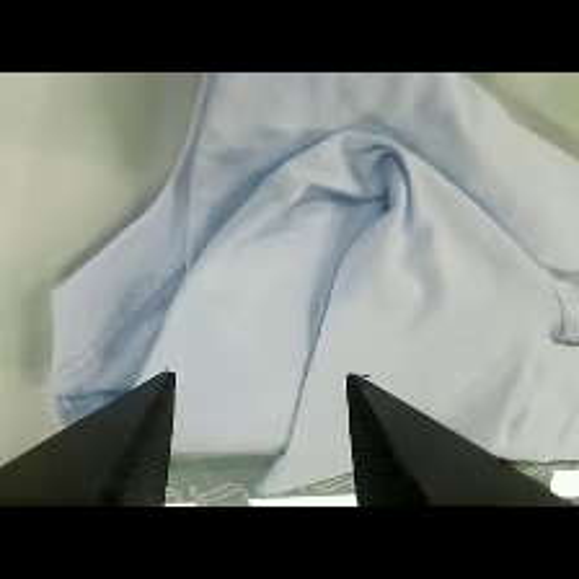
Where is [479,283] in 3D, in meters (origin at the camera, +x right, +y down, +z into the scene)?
(0.115, -0.009, 0.340)

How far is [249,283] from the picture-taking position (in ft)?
0.88

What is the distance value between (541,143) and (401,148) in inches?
3.65

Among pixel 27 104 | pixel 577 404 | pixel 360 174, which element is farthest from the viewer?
pixel 577 404

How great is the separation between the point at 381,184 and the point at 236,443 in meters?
0.14

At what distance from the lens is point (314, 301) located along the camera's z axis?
0.29 m

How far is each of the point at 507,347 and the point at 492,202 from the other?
0.315ft

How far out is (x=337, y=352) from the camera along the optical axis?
30.7 centimetres

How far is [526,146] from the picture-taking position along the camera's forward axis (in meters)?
0.32

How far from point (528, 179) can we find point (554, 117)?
0.03 m

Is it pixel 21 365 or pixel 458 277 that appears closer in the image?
pixel 21 365

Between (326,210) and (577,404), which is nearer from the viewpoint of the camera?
(326,210)

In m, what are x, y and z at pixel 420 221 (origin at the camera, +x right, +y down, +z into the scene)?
(0.073, -0.039, 0.304)

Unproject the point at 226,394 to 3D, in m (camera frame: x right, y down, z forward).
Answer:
(-0.020, 0.043, 0.282)

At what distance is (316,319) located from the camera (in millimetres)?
293

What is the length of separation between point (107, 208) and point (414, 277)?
6.30 inches

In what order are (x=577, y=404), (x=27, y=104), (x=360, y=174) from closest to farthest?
(x=27, y=104) → (x=360, y=174) → (x=577, y=404)

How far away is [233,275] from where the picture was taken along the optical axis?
10.37 inches

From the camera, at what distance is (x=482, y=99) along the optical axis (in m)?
0.30

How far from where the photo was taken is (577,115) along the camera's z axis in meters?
0.33

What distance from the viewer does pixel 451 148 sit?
0.30 metres

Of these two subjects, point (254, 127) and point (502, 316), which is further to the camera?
point (502, 316)

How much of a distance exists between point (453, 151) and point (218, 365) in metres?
0.15
